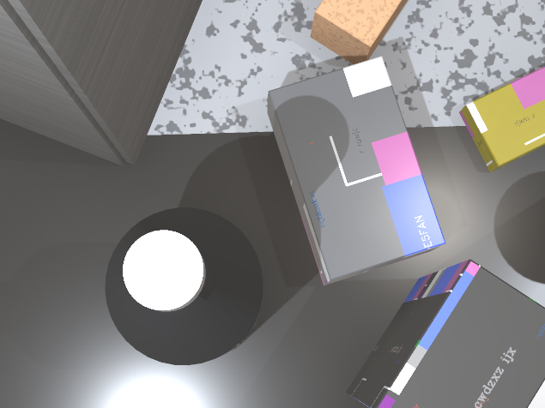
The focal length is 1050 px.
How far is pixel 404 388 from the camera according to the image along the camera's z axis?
517 millimetres

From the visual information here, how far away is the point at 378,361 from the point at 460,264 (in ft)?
0.34

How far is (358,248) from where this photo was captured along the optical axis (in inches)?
24.95

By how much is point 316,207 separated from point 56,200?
18.0cm

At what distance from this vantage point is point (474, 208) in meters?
0.70

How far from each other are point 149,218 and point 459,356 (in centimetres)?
16.7

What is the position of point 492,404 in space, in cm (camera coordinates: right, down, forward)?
(10.8, 9.8, 51.7)

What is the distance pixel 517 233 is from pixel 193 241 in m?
0.31

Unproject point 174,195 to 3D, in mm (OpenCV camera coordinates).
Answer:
(-65, -6, 699)

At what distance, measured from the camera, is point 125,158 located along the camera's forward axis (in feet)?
2.24

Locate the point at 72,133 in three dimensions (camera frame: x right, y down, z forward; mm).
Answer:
(-120, -43, 632)

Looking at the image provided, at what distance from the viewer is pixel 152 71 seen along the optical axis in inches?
25.13

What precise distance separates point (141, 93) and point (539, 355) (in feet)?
0.91

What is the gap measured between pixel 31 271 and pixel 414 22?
307 millimetres

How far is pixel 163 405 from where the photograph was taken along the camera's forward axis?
26.83 inches

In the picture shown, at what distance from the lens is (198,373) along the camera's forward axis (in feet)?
2.25

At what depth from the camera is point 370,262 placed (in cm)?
63.3

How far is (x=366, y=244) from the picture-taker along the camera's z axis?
634 millimetres
